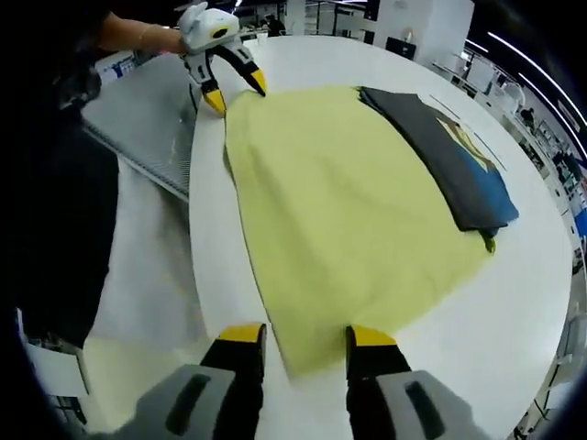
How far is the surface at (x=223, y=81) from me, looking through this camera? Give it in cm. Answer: 31.4 cm
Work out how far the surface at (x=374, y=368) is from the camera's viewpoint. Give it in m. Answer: 0.064 m
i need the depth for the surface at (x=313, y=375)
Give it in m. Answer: 0.102 m
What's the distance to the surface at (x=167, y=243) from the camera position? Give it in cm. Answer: 17.6 cm
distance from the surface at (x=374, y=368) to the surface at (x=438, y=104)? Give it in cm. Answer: 55.4 cm
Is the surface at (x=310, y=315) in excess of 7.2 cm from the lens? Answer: yes
